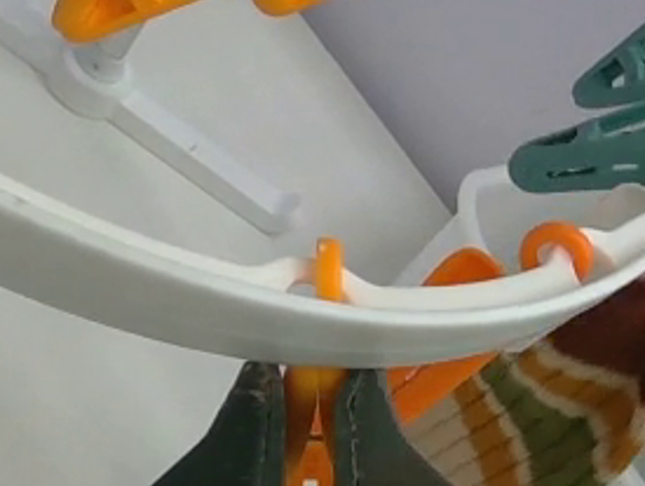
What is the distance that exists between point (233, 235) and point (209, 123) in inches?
4.42

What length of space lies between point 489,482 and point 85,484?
0.858 feet

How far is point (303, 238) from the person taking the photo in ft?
2.37

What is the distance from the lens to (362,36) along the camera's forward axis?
943 millimetres

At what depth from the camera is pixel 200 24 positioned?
809 millimetres

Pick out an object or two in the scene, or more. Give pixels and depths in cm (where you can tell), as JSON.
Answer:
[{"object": "orange peg", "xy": [315, 449]}, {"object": "striped sock", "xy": [578, 421], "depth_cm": 28.6}]

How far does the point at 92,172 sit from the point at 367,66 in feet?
1.32

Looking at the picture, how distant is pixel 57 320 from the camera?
1.753ft

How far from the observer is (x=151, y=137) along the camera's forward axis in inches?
26.37

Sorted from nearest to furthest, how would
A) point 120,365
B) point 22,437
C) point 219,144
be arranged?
point 22,437
point 120,365
point 219,144

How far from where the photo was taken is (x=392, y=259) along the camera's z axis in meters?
0.78

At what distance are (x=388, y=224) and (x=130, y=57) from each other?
0.852ft

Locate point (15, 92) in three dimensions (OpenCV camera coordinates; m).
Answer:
(-0.210, -0.102, 0.623)

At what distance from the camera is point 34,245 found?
0.10m

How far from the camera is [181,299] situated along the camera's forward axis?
109 mm

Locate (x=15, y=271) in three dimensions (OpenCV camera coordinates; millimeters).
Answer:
(-35, 3, 104)

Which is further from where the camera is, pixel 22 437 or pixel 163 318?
pixel 22 437
